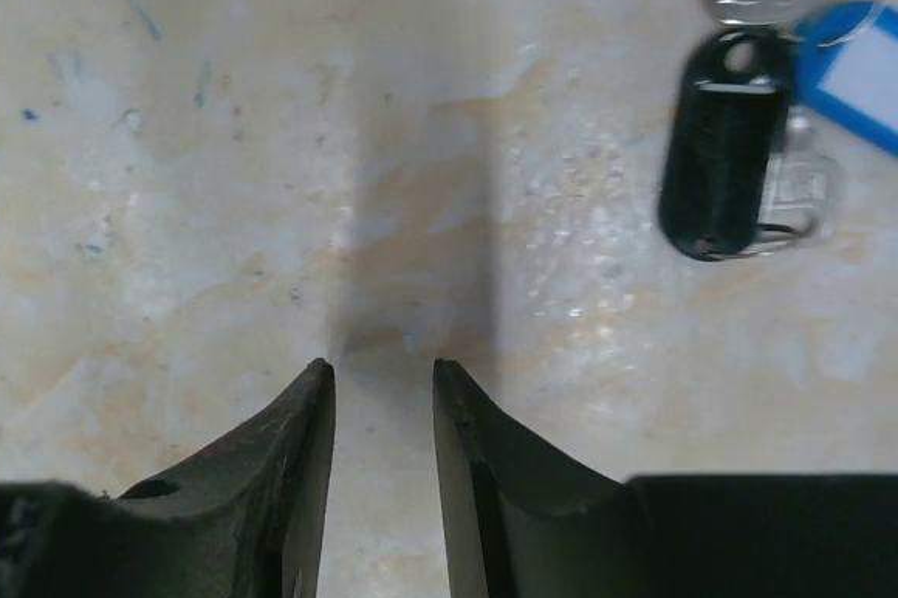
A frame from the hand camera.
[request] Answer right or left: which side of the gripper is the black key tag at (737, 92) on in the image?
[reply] Right.
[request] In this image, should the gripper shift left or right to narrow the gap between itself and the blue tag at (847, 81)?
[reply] Right.
